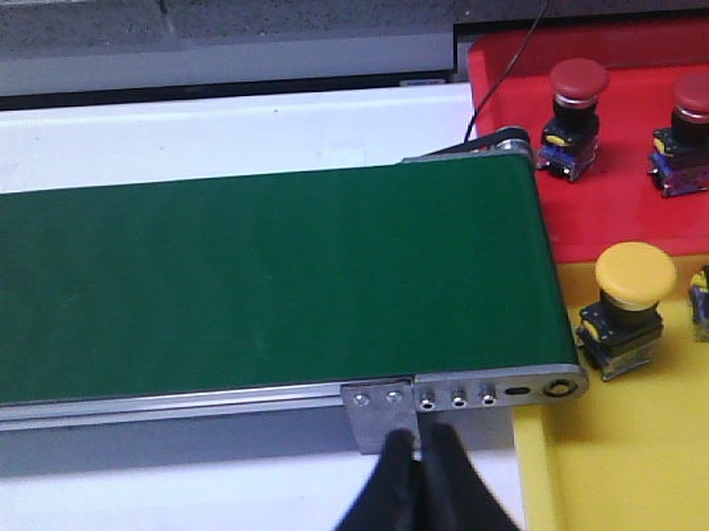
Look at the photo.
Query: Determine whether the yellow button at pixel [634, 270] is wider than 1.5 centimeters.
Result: yes
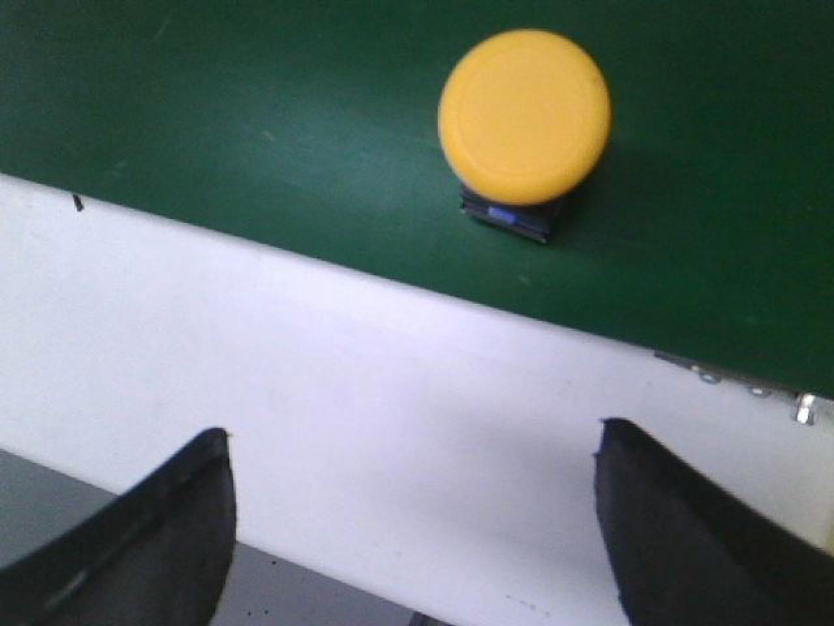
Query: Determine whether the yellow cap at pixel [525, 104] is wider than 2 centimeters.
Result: yes
